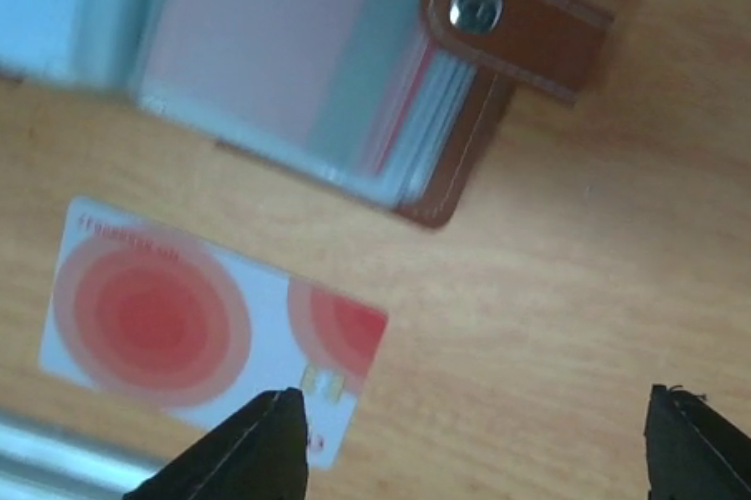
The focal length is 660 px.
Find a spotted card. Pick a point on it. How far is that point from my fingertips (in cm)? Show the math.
Where the fingertips would meet: at (476, 426), depth: about 9.5 cm
Spotted card: at (165, 319), depth: about 17.1 cm
Forward = object depth - fingertip depth = 17.1 - 9.5 = 7.6 cm
Right of the fingertips: about -8.1 cm
Down from the fingertips: about -0.1 cm
Total distance = sqrt(forward^2 + right^2 + down^2) = sqrt(7.6^2 + (-8.1)^2 + (-0.1)^2) = 11.1 cm
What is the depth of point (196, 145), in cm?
15.6
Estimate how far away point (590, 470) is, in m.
0.179
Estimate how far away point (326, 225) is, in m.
0.161
